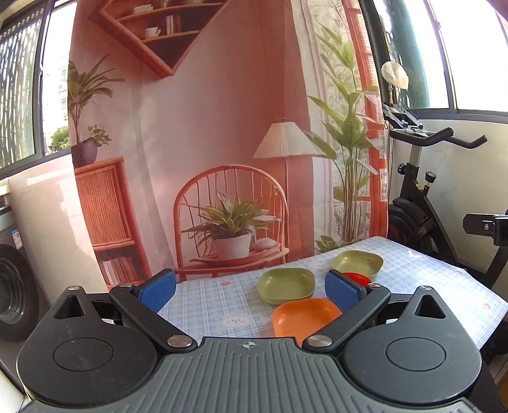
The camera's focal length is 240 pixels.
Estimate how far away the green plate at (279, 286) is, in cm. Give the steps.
Actual size ~ 15.2 cm
Opposite edges: (257, 290), (314, 279)
Size in pixels = sqrt((314 - 257)**2 + (290 - 279)**2) = 58 px
Depth = focal length * actual size / size in pixels = 240 * 15.2 / 58 = 62.9 cm
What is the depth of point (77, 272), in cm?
104.6
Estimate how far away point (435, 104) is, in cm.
100.7
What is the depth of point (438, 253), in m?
0.807
